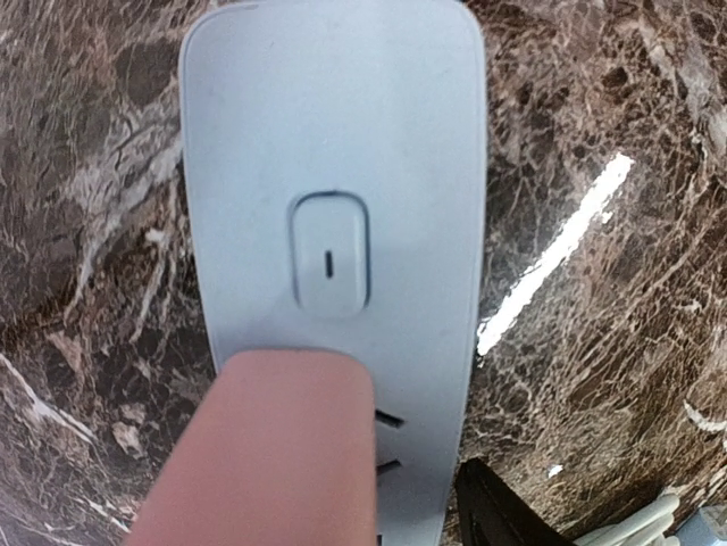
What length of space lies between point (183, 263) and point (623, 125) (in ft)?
0.35

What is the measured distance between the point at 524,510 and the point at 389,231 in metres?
0.06

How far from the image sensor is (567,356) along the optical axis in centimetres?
9.1

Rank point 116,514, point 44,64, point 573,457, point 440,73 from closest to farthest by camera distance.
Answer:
point 440,73
point 44,64
point 573,457
point 116,514

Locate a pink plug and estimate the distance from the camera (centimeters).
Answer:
(268, 455), 4.3 centimeters

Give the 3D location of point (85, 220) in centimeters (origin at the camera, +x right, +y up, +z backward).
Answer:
(-6.9, 1.4, -8.3)

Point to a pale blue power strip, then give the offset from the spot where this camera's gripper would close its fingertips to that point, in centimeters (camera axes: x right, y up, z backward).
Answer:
(329, 137), offset (-0.6, 7.2, 4.3)

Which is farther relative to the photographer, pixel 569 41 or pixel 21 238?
pixel 21 238

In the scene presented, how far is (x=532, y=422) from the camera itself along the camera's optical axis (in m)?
0.10

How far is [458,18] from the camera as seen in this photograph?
4.3 cm

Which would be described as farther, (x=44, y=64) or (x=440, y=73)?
(x=44, y=64)

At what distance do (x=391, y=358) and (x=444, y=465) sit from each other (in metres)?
0.03

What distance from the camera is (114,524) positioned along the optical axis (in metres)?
0.13

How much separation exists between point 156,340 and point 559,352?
0.348ft

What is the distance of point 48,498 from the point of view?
132mm

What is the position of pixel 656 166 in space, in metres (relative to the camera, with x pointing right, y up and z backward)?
(0.074, 0.026, -0.073)

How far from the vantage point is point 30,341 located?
9.8 cm

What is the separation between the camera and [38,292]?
0.300 ft

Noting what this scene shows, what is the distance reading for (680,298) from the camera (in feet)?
0.28
